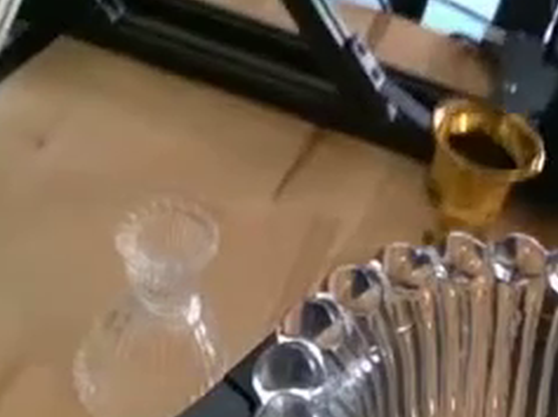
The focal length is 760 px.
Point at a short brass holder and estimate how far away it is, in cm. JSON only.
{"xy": [486, 154], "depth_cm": 21.7}
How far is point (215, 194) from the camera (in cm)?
44.4
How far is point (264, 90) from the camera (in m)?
0.51
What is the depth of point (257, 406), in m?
0.07
